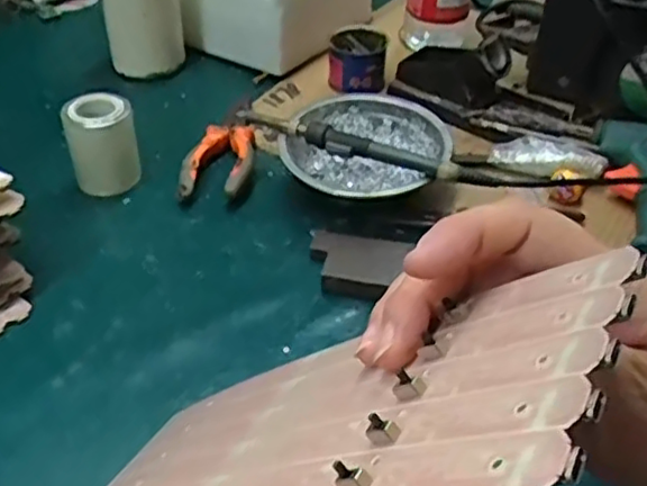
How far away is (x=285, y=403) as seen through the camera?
0.282 meters

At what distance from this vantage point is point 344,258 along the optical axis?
49.5 centimetres

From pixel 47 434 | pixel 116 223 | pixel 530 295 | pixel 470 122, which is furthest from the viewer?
pixel 470 122

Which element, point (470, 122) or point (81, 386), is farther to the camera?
point (470, 122)

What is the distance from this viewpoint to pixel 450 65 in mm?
614

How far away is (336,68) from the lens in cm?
66.0

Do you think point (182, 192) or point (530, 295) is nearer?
point (530, 295)

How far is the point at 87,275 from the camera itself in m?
0.496

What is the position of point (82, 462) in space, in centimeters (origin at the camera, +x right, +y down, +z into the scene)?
(-12.7, 11.6, 38.9)

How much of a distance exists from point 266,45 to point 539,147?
0.263 m

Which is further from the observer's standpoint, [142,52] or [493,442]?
[142,52]

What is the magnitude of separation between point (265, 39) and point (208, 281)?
27.2 centimetres

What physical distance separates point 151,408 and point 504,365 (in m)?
0.270

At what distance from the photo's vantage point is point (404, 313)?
23.5 cm

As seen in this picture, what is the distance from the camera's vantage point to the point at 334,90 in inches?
26.71

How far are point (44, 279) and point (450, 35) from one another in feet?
1.504

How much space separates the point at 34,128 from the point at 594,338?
557mm

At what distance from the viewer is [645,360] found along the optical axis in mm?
229

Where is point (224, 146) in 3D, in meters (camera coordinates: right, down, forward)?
(-0.081, -0.078, 0.600)

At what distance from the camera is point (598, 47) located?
57.3cm

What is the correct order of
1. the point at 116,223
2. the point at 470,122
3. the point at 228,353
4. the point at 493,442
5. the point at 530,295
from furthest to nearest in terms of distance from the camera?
the point at 470,122 > the point at 116,223 > the point at 228,353 > the point at 530,295 > the point at 493,442

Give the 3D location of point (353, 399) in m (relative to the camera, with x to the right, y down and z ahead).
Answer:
(0.010, 0.051, 0.242)
